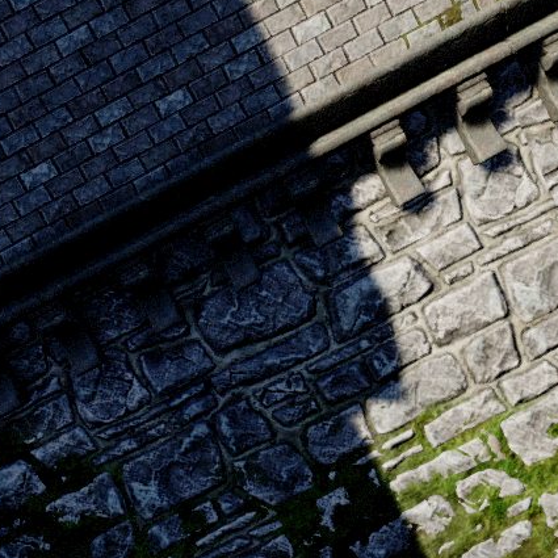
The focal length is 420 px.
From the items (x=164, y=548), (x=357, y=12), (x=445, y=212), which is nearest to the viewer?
(x=357, y=12)

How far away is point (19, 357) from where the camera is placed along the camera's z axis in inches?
188

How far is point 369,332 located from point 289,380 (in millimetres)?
1078

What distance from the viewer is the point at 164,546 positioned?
5.11 meters

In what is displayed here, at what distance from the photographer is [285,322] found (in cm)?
484

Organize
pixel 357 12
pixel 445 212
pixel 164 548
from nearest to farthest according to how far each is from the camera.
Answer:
pixel 357 12
pixel 445 212
pixel 164 548

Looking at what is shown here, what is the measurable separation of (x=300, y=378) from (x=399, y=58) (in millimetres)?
3542

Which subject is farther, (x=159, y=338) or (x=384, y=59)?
(x=159, y=338)

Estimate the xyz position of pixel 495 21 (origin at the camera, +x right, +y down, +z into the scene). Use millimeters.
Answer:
(2128, -2534, 4054)

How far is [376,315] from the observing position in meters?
4.88

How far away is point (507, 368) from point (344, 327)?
1.99m

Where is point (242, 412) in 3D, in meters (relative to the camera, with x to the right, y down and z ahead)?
(-0.43, 1.55, 4.95)

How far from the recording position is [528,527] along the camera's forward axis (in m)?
5.27

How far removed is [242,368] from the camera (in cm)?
489

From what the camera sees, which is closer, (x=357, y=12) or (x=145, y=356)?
(x=357, y=12)

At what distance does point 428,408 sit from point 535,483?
64.2 inches

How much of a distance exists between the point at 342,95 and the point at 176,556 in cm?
552

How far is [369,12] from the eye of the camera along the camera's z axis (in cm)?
400

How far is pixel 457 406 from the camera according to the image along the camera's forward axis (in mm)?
5048

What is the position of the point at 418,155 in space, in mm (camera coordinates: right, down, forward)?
(1562, -1394, 4678)

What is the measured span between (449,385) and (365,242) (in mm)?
1968

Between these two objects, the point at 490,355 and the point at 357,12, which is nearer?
the point at 357,12

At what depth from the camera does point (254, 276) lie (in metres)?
4.57
